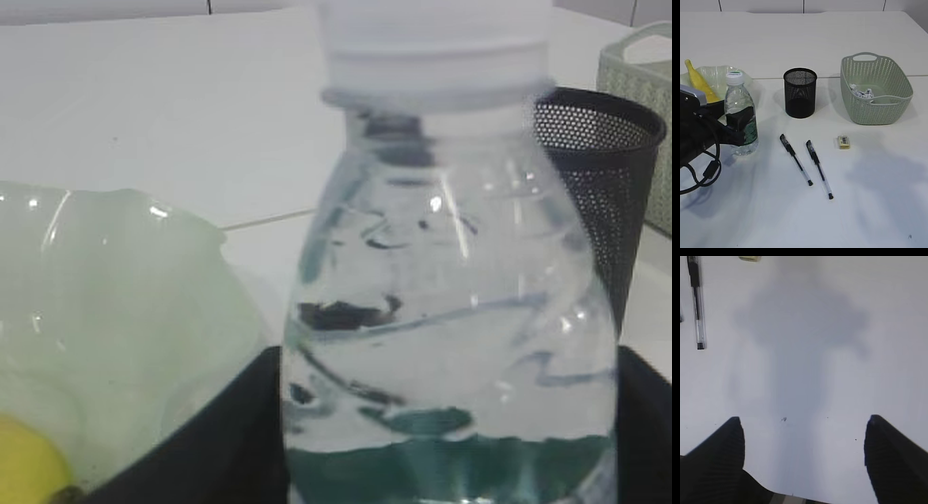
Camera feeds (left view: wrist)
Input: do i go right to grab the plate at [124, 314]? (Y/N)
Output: N.
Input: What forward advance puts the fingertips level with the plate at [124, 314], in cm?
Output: 13.6
